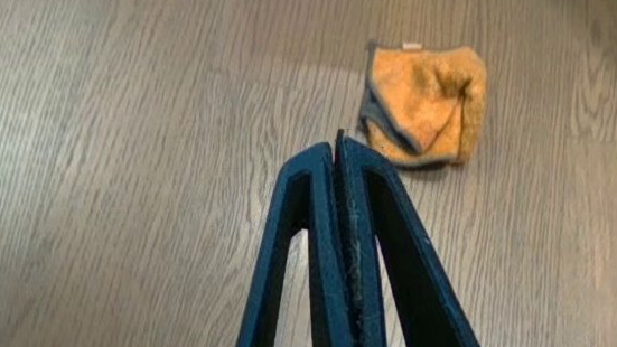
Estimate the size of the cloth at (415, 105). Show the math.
Real span ≈ 12.3 cm
Endpoints: (363, 105), (485, 105)
Span in the image = 485 − 363 = 122 px
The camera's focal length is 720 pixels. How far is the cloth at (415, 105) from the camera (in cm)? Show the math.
Depth = focal length × real span ÷ span in the image = 720 × 12.3 ÷ 122 = 72.6 cm
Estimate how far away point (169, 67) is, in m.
0.759
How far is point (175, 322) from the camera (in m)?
0.670
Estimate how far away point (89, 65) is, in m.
0.758
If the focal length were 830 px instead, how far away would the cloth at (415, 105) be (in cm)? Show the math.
Depth = focal length × real span ÷ span in the image = 830 × 12.3 ÷ 122 = 83.7 cm
